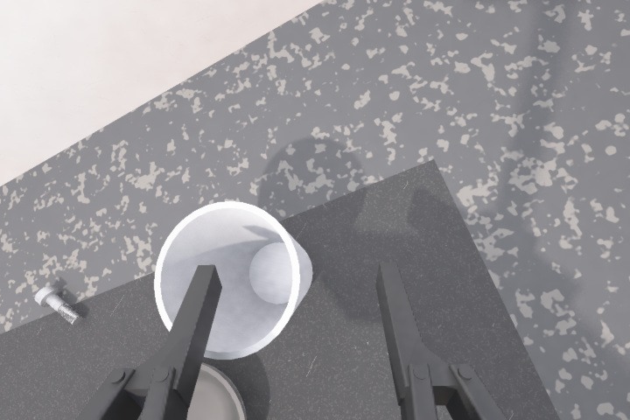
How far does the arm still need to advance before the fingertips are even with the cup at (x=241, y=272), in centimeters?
Roughly 4.3 centimeters.

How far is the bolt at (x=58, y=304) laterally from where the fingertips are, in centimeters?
Roughly 18.8 centimeters left.

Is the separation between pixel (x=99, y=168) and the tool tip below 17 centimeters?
no

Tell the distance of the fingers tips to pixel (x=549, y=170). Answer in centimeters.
Estimated at 18.2 centimeters.

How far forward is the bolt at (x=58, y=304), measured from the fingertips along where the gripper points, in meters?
Approx. 0.045 meters.

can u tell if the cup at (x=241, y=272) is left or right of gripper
I'd say left.

